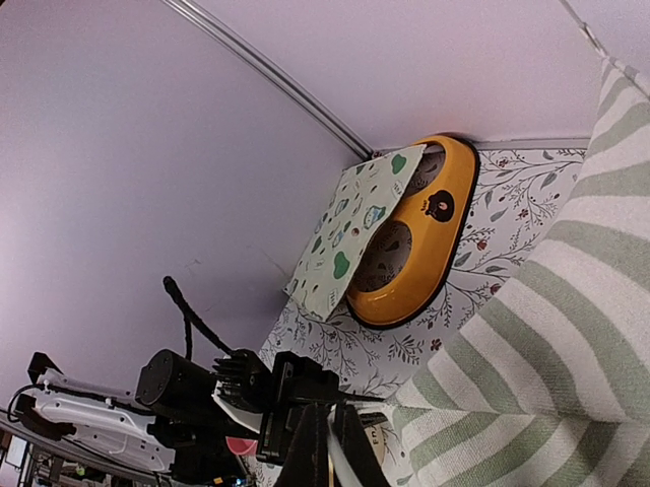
[INFO] distance between the surface at (277, 456) and the surface at (222, 215): 57.5 centimeters
[INFO] the surface at (277, 456) or the surface at (346, 188) farther away: the surface at (346, 188)
[INFO] more distant of the surface at (207, 321) / the surface at (536, 38): the surface at (207, 321)
[INFO] the surface at (111, 154) distance from the surface at (207, 321): 41.5 centimeters
[INFO] the surface at (197, 226) → the surface at (536, 38) length: 68.7 centimeters
[INFO] depth of the surface at (111, 154): 58.5 centimeters
